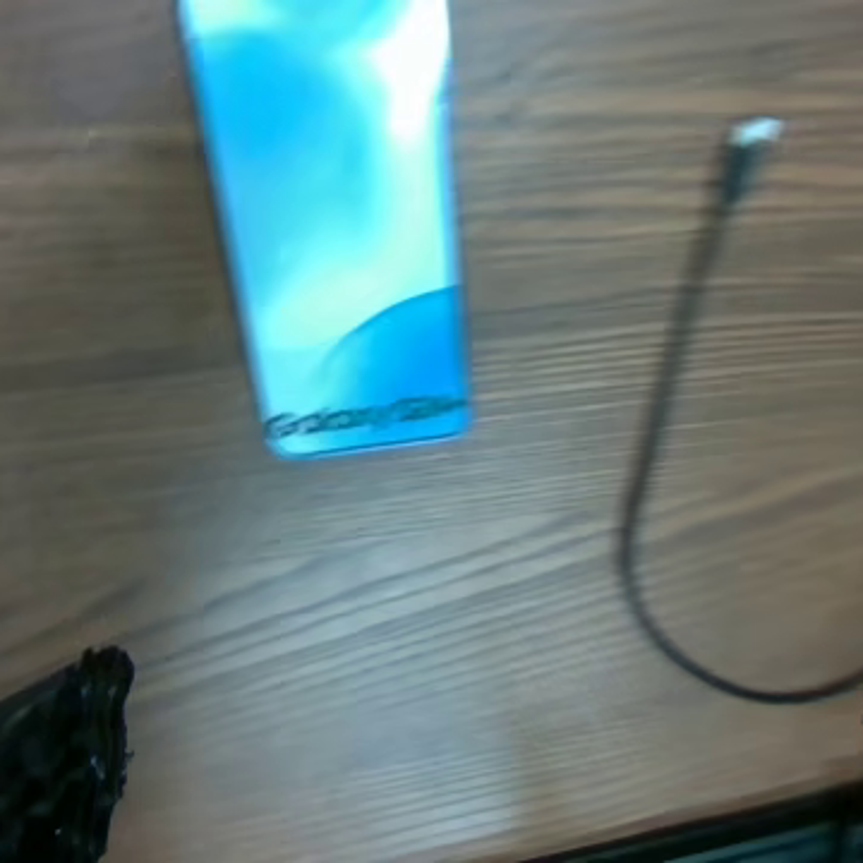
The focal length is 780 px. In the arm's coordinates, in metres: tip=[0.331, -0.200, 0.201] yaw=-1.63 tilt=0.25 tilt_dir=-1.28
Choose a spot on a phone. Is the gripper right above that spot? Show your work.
Phone: pixel (332, 216)
Where the gripper would land: (382, 331)
Error right in the picture: about -0.014 m
Error up in the picture: about 0.039 m
Picture right, in the arm's axes = (cos(yaw), sin(yaw)) = (cos(-1.63), sin(-1.63)) = (-0.059, -0.998)
Picture up, in the arm's axes = (-sin(yaw), cos(yaw)) = (0.998, -0.059)
Move = error right * picture right + error up * picture up = -0.014 * (-0.059, -0.998) + 0.039 * (0.998, -0.059) = (0.040, 0.012) m
New position = tip + move = (0.331, -0.200) + (0.040, 0.012) = (0.371, -0.188) m
Length of the move = sqrt(0.040^2 + 0.012^2) = 0.042 m
Lined up (within 0.02 m)? 0.042 >= 0.02, so no
